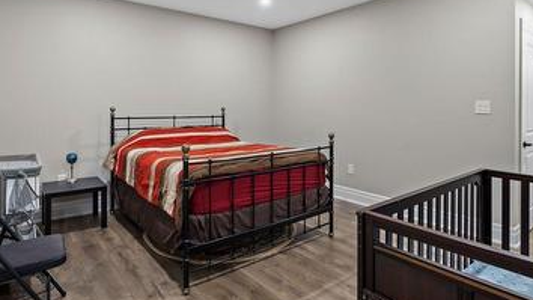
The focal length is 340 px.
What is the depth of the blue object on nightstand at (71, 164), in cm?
352.5
